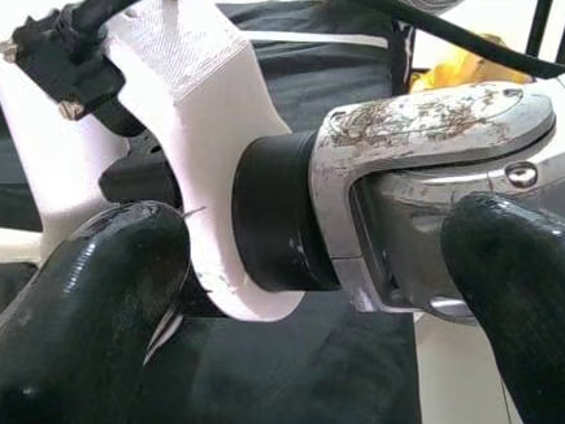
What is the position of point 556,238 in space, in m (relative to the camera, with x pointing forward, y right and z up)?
(0.076, 0.039, -0.004)

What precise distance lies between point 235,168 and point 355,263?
0.040m

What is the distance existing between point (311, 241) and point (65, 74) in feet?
0.230

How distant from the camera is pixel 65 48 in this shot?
0.115 m

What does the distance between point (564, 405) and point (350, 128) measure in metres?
0.079

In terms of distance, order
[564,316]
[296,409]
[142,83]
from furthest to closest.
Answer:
[296,409]
[142,83]
[564,316]

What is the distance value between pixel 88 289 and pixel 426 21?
0.116 m

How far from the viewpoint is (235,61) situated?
0.135 metres

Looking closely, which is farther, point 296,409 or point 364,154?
point 296,409

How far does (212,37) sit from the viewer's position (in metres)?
0.131

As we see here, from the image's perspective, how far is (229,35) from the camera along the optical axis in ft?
0.443

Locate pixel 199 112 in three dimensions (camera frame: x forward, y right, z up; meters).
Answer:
(0.125, -0.020, 0.024)

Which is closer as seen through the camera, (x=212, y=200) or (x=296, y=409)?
(x=212, y=200)

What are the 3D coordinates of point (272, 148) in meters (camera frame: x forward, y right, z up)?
(0.140, -0.003, 0.017)

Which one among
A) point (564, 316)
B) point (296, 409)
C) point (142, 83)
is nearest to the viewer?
point (564, 316)

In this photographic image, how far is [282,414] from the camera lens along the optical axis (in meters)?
0.238

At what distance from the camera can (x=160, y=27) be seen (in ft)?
0.394

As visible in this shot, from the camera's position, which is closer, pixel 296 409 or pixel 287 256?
pixel 287 256

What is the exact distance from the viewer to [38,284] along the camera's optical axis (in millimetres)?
69

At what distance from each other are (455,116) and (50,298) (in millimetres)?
97

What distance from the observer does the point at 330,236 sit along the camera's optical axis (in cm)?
13.2

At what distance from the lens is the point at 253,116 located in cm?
14.5
